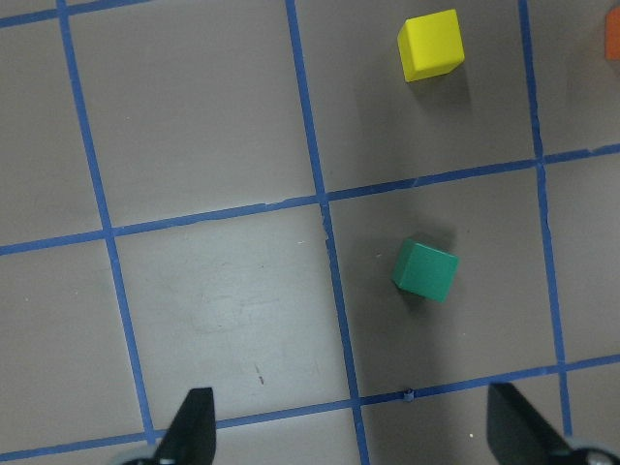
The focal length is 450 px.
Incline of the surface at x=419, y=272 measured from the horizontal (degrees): 1 degree
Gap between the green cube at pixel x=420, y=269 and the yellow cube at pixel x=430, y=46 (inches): 6.3 inches
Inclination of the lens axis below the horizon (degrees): 85 degrees
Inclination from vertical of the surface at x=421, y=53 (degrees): 88 degrees
